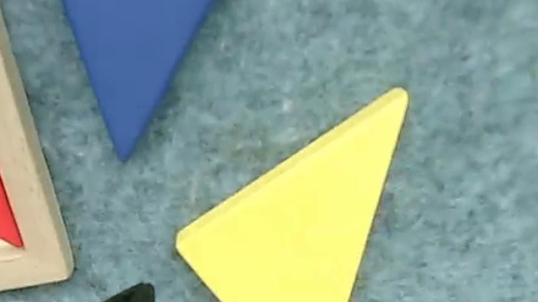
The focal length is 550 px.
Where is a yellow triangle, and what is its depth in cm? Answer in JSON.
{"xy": [305, 240], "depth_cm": 14.5}
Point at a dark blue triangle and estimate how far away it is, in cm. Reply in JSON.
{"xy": [144, 15], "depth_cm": 12.4}
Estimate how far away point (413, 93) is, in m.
0.14
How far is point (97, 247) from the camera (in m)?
0.16
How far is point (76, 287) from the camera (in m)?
0.16
